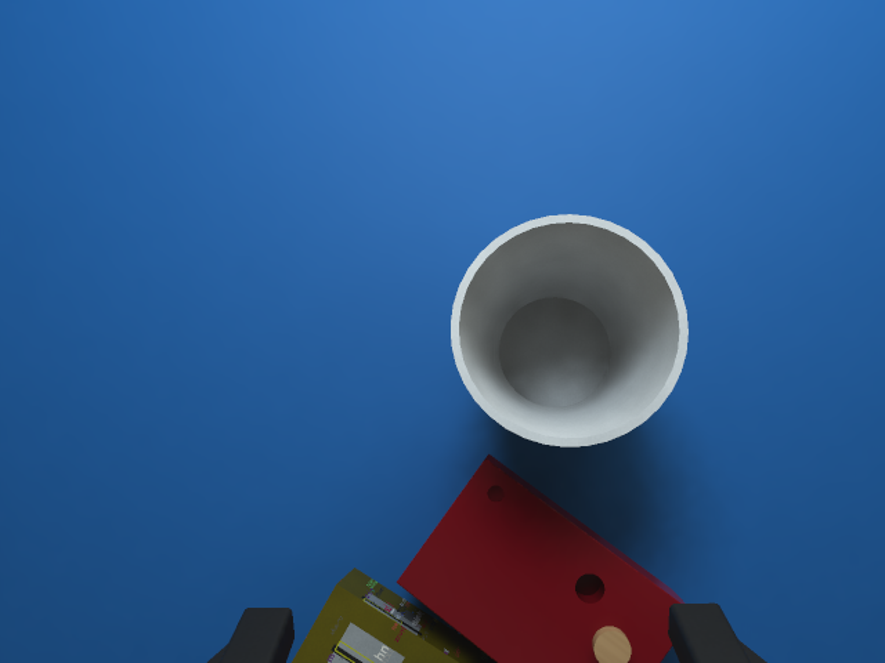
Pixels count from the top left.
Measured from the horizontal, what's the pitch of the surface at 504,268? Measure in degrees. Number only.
82
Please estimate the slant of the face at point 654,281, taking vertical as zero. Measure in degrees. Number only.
8
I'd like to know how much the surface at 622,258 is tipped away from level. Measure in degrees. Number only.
82
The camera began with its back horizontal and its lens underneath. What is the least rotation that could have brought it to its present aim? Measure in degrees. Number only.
9
